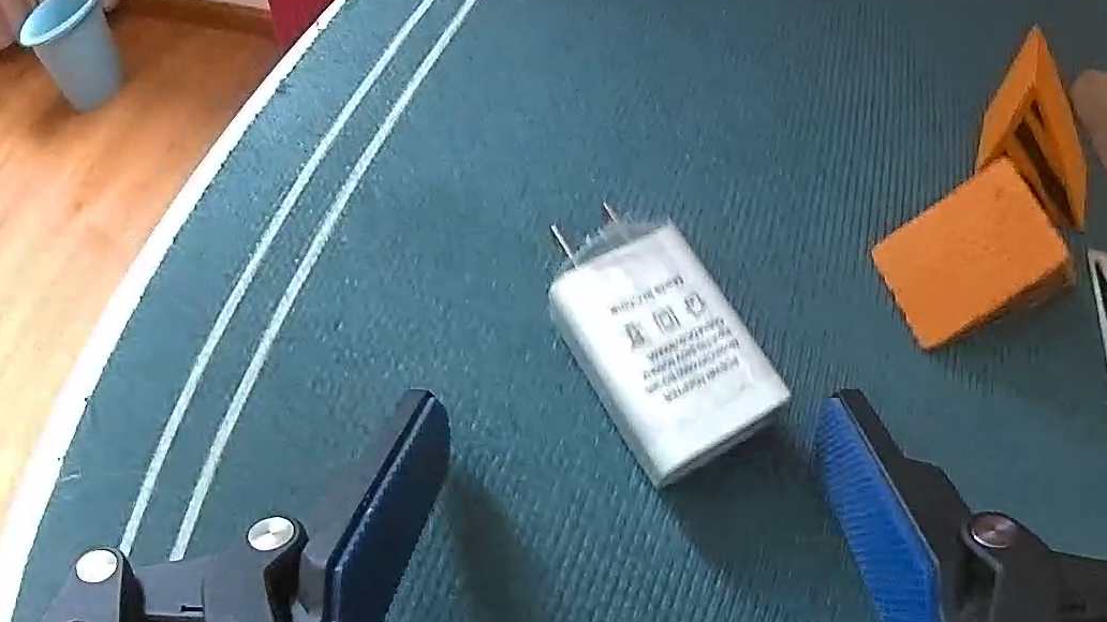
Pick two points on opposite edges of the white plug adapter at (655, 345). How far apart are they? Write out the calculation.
Real span ~ 3.0 cm
Edges: (592, 387), (727, 299)
Span in pixels = sqrt((727 - 592)**2 + (387 - 299)**2) = 161 px
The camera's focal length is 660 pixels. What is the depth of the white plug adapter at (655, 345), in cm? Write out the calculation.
Depth = focal length * real span / span in pixels = 660 * 3.0 / 161 = 12.3 cm
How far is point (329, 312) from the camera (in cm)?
14.1
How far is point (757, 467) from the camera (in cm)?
12.9
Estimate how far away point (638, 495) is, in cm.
12.4
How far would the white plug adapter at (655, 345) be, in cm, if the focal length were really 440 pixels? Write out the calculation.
Depth = focal length * real span / span in pixels = 440 * 3.0 / 161 = 8.2 cm
